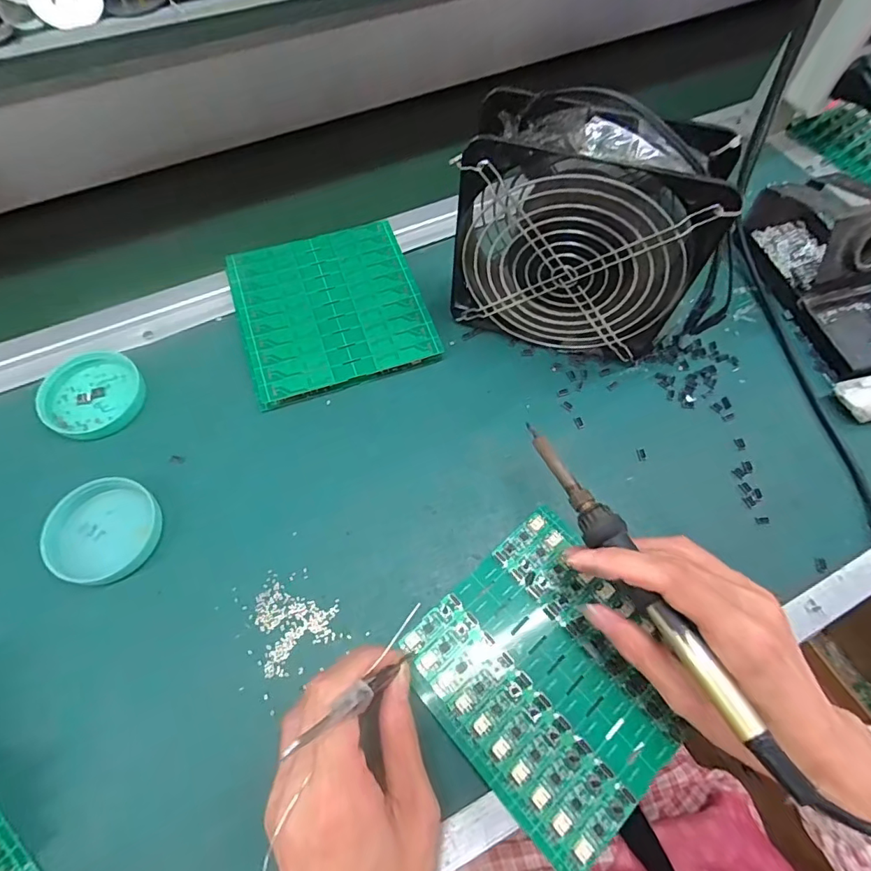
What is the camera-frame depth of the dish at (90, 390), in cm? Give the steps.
Edges: (36, 396), (146, 396)
Real span across the line of sight ≈ 7.8 cm
Span in the image = 146 - 36 = 110 px
Focal length ≈ 490 px
Depth = focal length × real span / span in the image = 490 × 7.8 / 110 = 34.7 cm
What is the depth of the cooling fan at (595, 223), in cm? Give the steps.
Edges: (456, 215), (740, 215)
Real span across the line of sight ≈ 18.8 cm
Span in the image = 740 - 456 = 284 px
Depth = focal length × real span / span in the image = 490 × 18.8 / 284 = 32.4 cm
